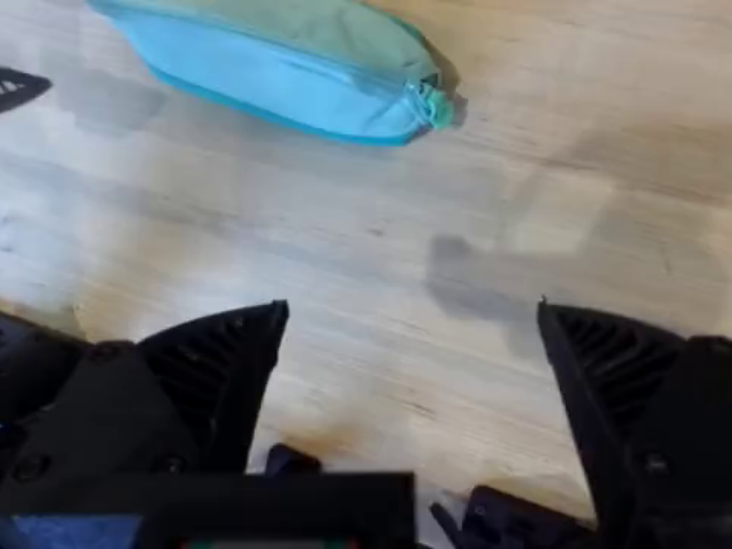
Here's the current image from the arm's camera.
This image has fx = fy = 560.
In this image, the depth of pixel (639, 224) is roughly 35.7 cm.
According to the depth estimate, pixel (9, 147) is 51.4 cm from the camera.
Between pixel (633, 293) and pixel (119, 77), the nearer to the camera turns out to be pixel (633, 293).
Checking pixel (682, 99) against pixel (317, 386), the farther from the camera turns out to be pixel (317, 386).
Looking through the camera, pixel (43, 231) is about 51.9 cm away.
